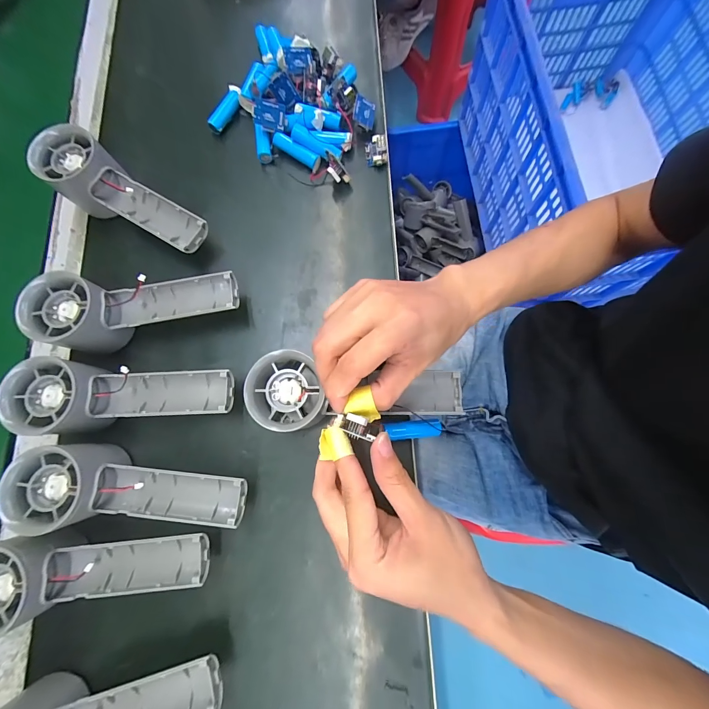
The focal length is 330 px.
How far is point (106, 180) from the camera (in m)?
0.27
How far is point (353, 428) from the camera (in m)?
0.21
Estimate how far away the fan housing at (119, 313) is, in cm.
27.7
